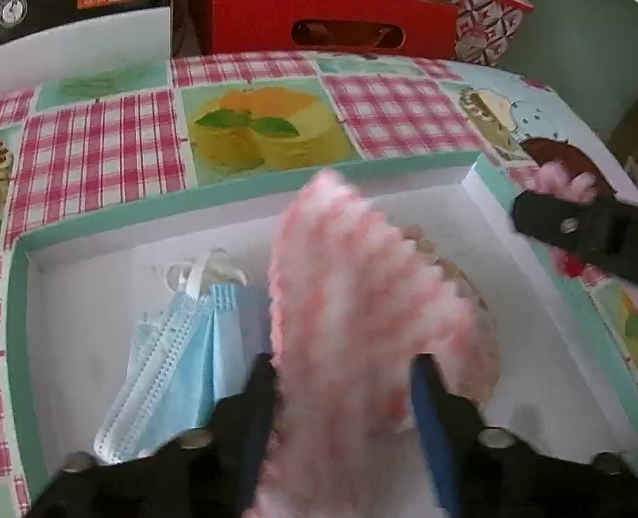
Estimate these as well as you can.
pixel [559, 410] depth estimate: 0.185 m
pixel [163, 16] depth estimate: 0.298 m
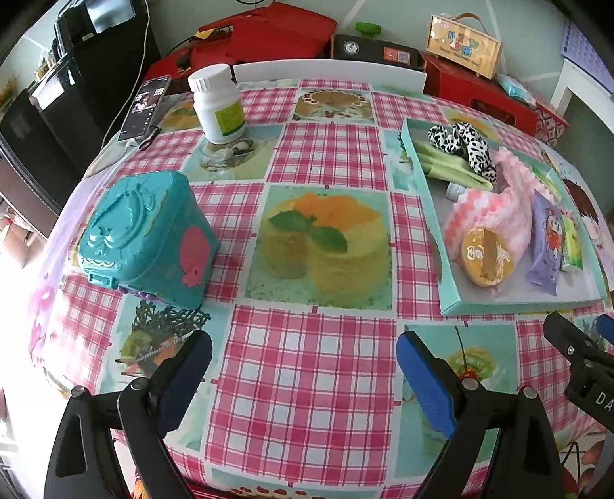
pixel [475, 344] depth estimate: 0.146 m
pixel [136, 334] depth estimate: 0.163 m
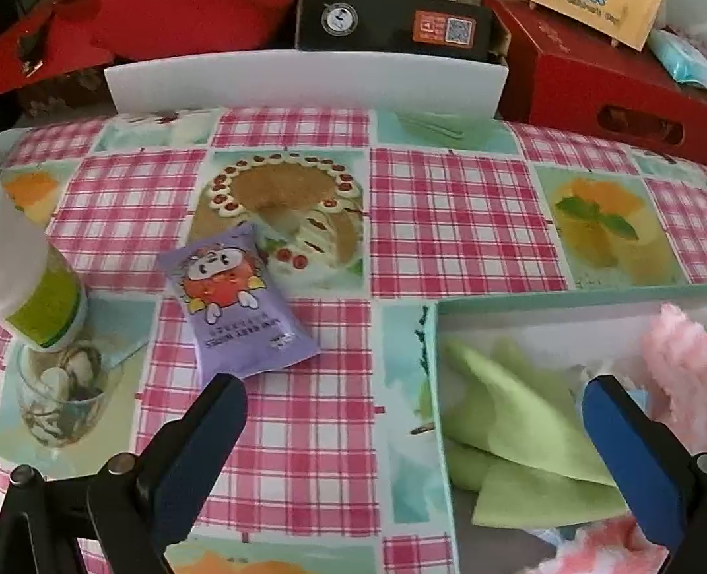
pixel [190, 311] depth estimate: 0.193 m
pixel [533, 547] depth estimate: 0.147 m
